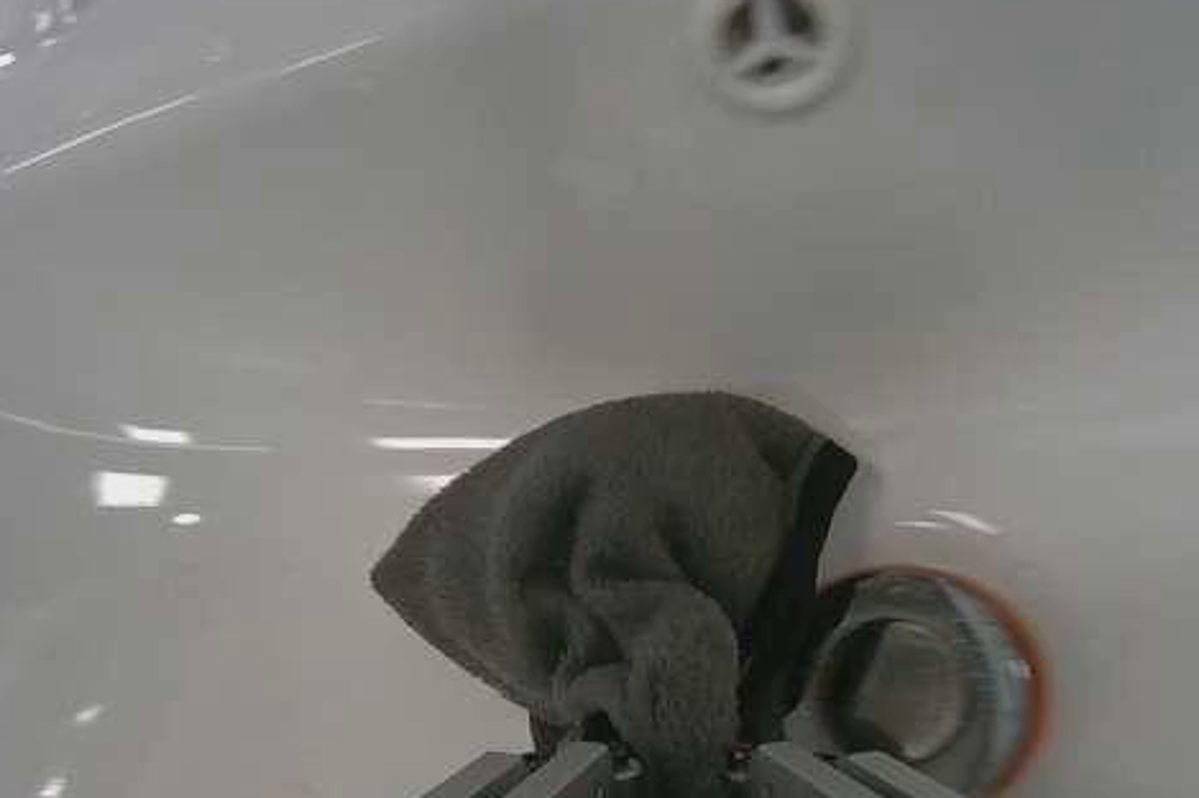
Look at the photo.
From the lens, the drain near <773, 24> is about 19 cm away.
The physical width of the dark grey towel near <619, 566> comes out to 8 cm.
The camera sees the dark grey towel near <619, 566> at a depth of 21 cm.
